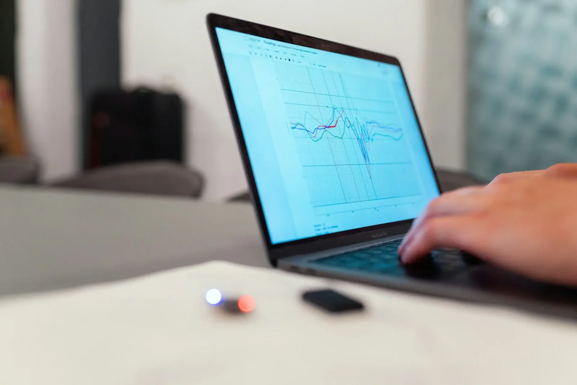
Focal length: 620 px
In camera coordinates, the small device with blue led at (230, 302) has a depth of 43 cm.
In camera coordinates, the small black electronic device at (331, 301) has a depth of 43 cm.
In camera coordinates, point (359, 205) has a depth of 65 cm.
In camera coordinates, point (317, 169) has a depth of 62 cm.
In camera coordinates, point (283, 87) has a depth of 62 cm.
